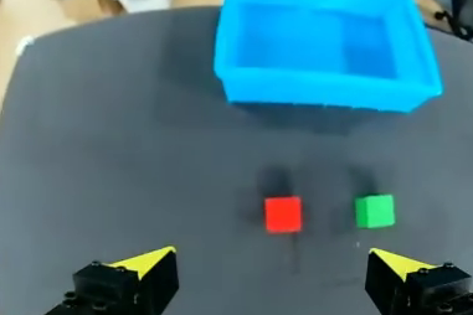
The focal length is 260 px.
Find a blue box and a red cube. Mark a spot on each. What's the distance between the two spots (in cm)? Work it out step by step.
Blue box: at (310, 87), depth ≈ 24.3 cm
Red cube: at (283, 213), depth ≈ 23.0 cm
Offset across the image ≈ 12.1 cm
Depth offset = 24.3 − 23.0 = 1.3 cm
Distance = √(offset across the image² + depth offset²) = √(12.1² + 1.3²) = 12.2 cm
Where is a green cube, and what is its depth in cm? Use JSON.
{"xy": [374, 212], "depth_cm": 23.6}
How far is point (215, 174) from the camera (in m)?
0.26
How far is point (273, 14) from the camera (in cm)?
30.9
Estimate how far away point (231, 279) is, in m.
0.24
